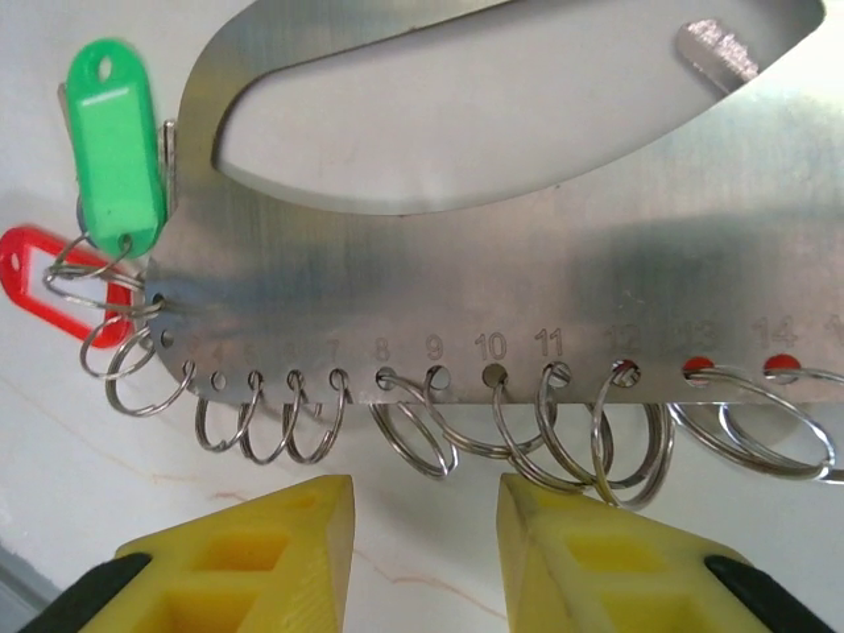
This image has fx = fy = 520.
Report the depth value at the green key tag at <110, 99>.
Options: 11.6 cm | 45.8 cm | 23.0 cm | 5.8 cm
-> 11.6 cm
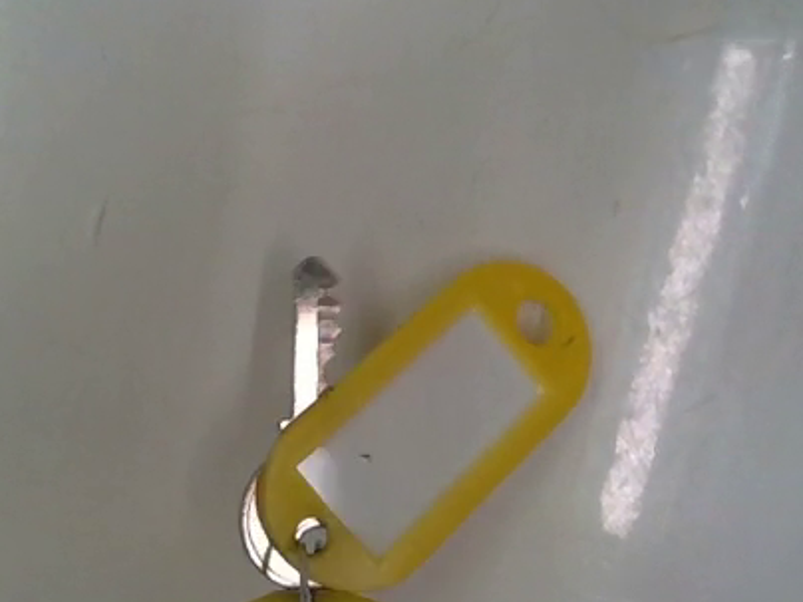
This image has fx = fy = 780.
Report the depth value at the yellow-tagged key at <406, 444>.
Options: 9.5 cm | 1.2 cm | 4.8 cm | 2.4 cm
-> 9.5 cm
